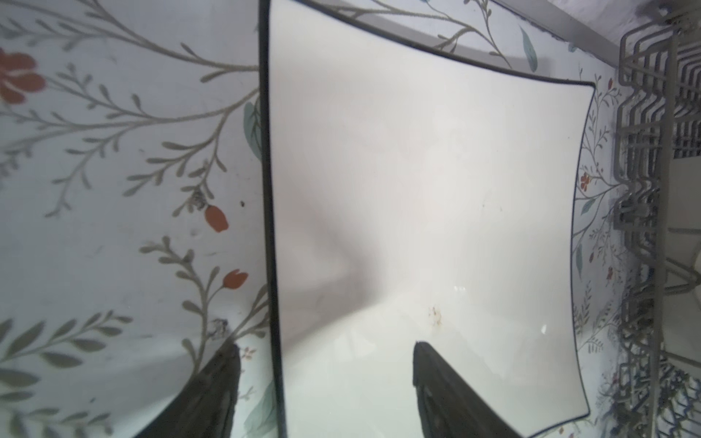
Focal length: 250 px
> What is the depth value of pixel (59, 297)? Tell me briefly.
The range from the camera to pixel (59, 297) is 7.7 cm.
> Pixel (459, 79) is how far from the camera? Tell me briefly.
In this image, the depth of pixel (459, 79) is roughly 13.8 cm.
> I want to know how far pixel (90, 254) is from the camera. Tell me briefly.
From where the picture was taken, pixel (90, 254) is about 8.0 cm away.
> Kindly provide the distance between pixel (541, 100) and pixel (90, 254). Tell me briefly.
distance from pixel (541, 100) to pixel (90, 254) is roughly 26.2 cm
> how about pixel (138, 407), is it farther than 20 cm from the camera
no
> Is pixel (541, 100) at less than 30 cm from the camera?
yes
